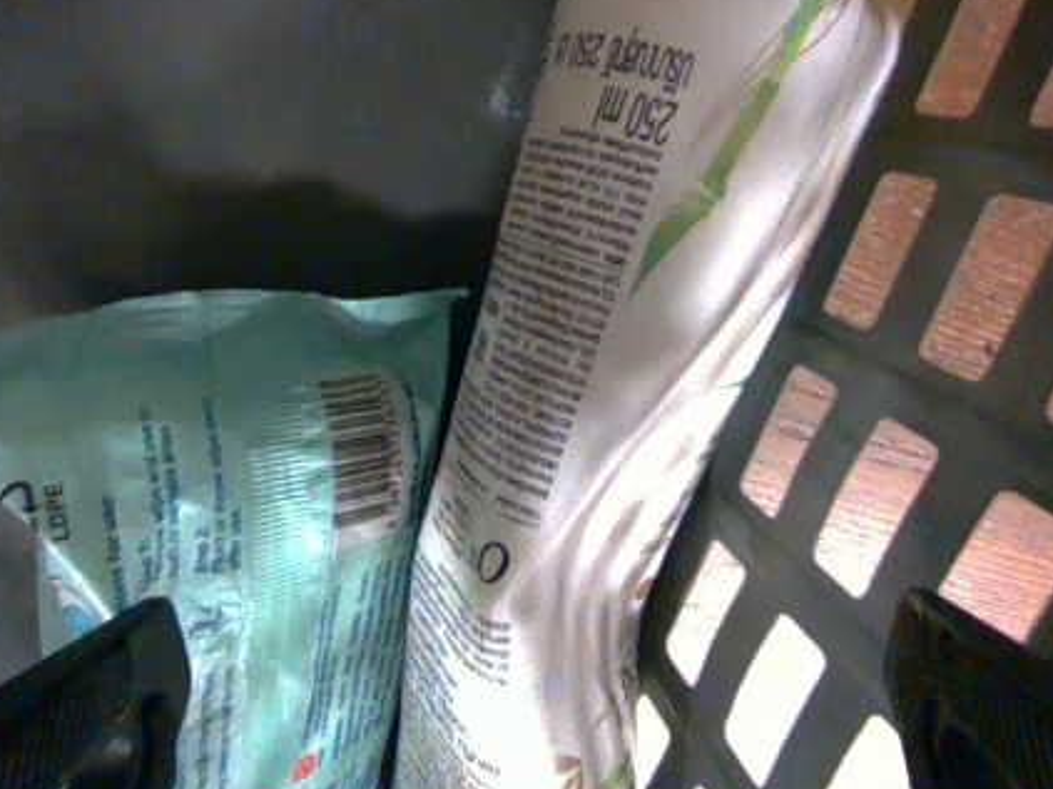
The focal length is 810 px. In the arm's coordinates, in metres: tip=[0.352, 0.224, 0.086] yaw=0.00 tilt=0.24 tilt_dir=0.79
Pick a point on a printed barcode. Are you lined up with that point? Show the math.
Printed barcode: pixel (359, 401)
Going straight down, the gripper lands at: (507, 528)
Offset right in the picture ≈ -0.022 m
Offset up in the picture ≈ 0.014 m
Picture right, in the arm's axes = (cos(yaw), sin(yaw)) = (cos(0.00), sin(0.00)) = (1.000, 0.000)
Picture up, in the arm's axes = (-sin(yaw), cos(yaw)) = (0.000, 1.000)
Move = offset right * picture right + offset up * picture up = -0.022 * (1.000, 0.000) + 0.014 * (0.000, 1.000) = (-0.022, 0.014) m
Goal = tip + move = (0.352, 0.224) + (-0.022, 0.014) = (0.330, 0.238) m
Length of the move = sqrt((-0.022)^2 + 0.014^2) = 0.026 m
Lined up (within 0.02 m)? 0.026 >= 0.02, so no
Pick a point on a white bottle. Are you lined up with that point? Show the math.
White bottle: pixel (720, 53)
Going straight down, the gripper lands at: (507, 528)
Offset right in the picture ≈ 0.027 m
Offset up in the picture ≈ 0.067 m
Picture right, in the arm's axes = (cos(yaw), sin(yaw)) = (cos(0.00), sin(0.00)) = (1.000, 0.000)
Picture up, in the arm's axes = (-sin(yaw), cos(yaw)) = (0.000, 1.000)
Move = offset right * picture right + offset up * picture up = 0.027 * (1.000, 0.000) + 0.067 * (0.000, 1.000) = (0.027, 0.067) m
Goal = tip + move = (0.352, 0.224) + (0.027, 0.067) = (0.379, 0.291) m
Length of the move = sqrt(0.027^2 + 0.067^2) = 0.072 m
Lined up (within 0.02 m)? 0.072 >= 0.02, so no
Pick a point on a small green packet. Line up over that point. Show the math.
Small green packet: pixel (195, 429)
Going straight down, the gripper lands at: (507, 528)
Offset right in the picture ≈ -0.045 m
Offset up in the picture ≈ 0.015 m
Picture right, in the arm's axes = (cos(yaw), sin(yaw)) = (cos(0.00), sin(0.00)) = (1.000, 0.000)
Picture up, in the arm's axes = (-sin(yaw), cos(yaw)) = (0.000, 1.000)
Move = offset right * picture right + offset up * picture up = -0.045 * (1.000, 0.000) + 0.015 * (0.000, 1.000) = (-0.045, 0.015) m
Goal = tip + move = (0.352, 0.224) + (-0.045, 0.015) = (0.307, 0.239) m
Length of the move = sqrt((-0.045)^2 + 0.015^2) = 0.047 m
Lined up before moving (within 0.02 m)? 0.047 >= 0.02, so no
